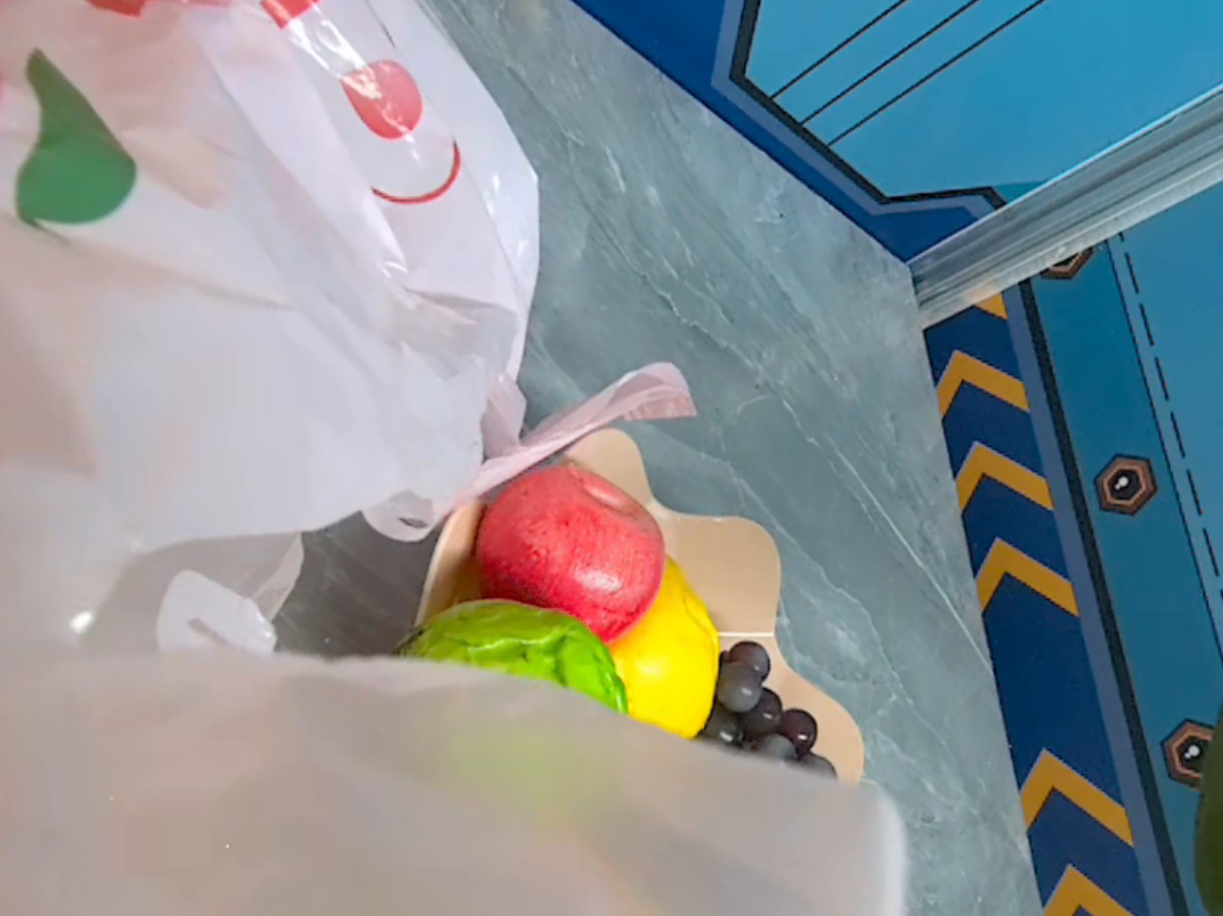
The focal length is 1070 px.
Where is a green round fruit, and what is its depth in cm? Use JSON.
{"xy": [506, 635], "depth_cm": 30.4}
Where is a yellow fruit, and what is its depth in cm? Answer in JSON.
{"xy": [666, 650], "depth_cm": 38.5}
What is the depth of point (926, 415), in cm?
84.4
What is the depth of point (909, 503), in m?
0.773
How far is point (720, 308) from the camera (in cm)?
64.3
